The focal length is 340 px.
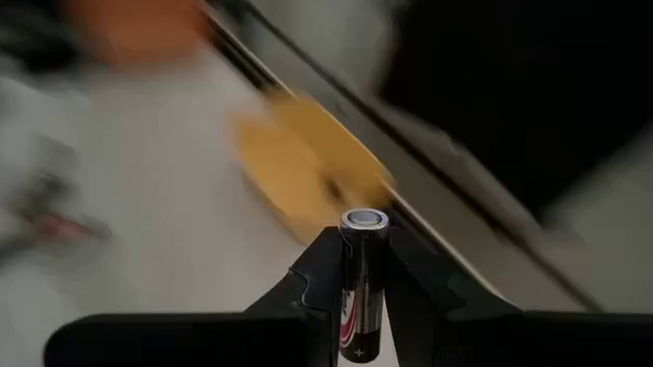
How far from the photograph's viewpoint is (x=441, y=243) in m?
0.341

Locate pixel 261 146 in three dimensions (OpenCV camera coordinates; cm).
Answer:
(-7.5, -4.2, 39.0)

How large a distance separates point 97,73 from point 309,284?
1.583 feet

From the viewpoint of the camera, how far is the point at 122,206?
31.8 cm

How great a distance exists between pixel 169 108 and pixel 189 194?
132 mm

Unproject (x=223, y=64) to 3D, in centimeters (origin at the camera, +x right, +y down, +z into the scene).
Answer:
(-14.6, -17.0, 48.2)

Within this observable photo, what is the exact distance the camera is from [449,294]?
64mm

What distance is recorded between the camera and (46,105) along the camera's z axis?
0.375 metres

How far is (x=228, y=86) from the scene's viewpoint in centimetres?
45.4

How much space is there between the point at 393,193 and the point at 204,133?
0.226m

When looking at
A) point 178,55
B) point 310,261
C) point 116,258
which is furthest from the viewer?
point 178,55

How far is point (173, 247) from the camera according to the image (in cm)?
30.2

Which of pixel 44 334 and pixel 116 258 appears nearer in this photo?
pixel 44 334

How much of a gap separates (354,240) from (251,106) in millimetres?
378

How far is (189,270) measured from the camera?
0.958 ft

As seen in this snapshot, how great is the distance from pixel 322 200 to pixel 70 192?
24.2 cm

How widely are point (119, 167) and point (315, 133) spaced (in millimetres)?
207

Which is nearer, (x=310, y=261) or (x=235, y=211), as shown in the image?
(x=310, y=261)

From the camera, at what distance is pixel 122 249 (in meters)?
0.292

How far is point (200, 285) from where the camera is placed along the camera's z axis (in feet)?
0.937

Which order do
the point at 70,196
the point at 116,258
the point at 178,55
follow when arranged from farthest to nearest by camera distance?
1. the point at 178,55
2. the point at 70,196
3. the point at 116,258

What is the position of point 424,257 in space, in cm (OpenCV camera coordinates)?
(2.4, 1.8, 8.2)

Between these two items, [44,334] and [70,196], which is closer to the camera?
[44,334]
